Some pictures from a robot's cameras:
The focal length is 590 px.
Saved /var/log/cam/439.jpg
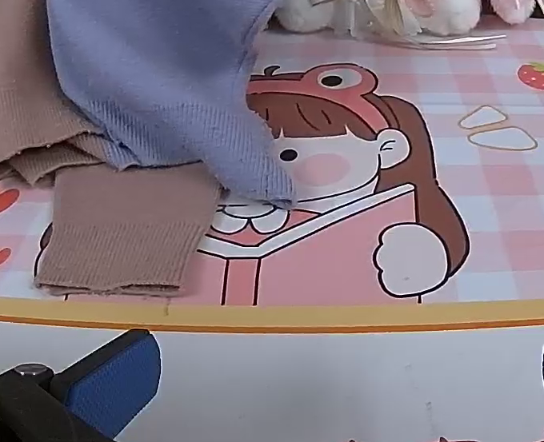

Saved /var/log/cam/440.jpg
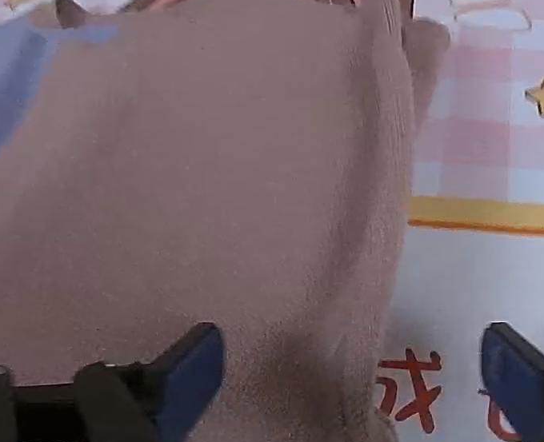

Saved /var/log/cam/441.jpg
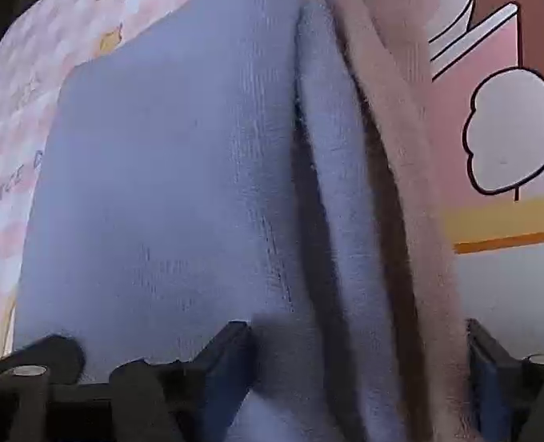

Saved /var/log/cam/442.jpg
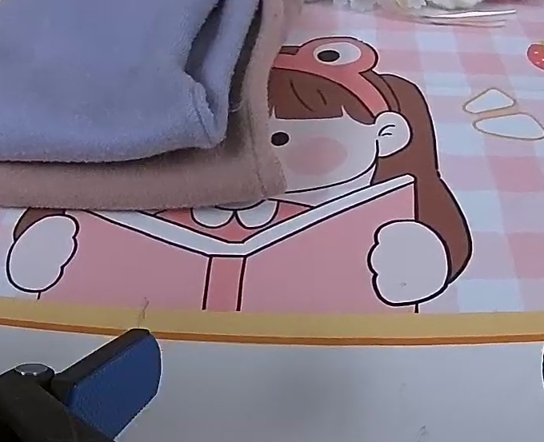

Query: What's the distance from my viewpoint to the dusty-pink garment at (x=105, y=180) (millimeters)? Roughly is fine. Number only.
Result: 258
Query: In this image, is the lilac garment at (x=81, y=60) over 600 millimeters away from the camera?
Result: No
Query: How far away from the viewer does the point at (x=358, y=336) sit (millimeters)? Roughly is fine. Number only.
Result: 217
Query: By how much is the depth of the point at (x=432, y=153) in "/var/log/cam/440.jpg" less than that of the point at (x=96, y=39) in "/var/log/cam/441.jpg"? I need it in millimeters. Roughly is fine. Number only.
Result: 217
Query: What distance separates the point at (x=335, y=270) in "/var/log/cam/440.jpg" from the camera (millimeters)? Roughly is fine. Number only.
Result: 167
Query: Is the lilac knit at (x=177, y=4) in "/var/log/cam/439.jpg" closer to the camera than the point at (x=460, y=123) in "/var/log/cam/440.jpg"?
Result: No
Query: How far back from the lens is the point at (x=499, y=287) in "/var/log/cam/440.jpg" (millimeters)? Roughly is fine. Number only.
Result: 189
